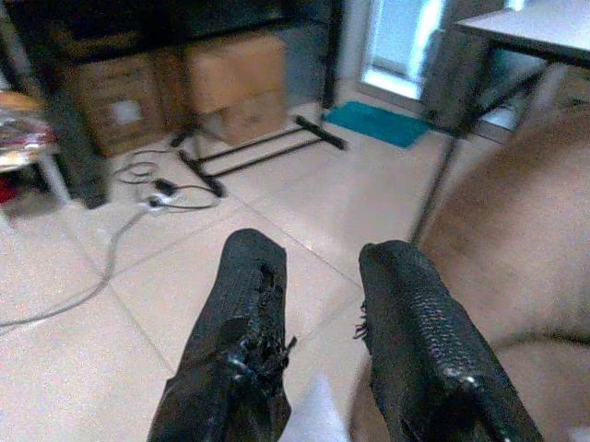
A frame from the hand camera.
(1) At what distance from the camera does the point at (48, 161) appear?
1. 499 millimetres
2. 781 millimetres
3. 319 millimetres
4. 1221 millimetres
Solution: 4
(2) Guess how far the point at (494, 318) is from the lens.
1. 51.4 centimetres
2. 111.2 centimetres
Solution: 1
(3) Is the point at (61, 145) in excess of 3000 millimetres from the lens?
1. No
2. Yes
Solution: 1
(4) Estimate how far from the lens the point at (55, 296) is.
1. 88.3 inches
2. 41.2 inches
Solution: 2
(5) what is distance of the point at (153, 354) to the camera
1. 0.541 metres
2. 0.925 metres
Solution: 2
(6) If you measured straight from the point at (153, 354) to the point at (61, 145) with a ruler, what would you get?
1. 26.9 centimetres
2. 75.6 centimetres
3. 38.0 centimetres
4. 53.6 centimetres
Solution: 2
